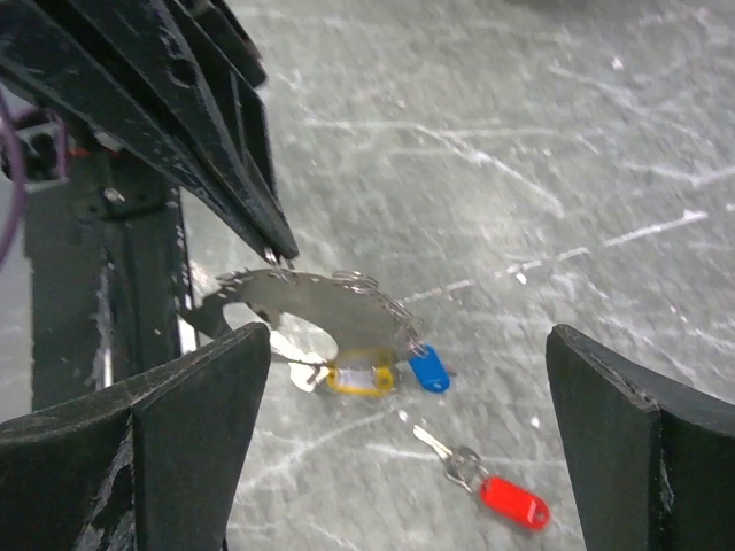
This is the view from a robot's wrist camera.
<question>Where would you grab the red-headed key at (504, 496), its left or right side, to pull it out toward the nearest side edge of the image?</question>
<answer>Right.</answer>
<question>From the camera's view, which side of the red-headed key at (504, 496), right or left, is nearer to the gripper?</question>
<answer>Left.</answer>
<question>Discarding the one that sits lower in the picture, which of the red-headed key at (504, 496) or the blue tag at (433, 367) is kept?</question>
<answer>The blue tag.</answer>
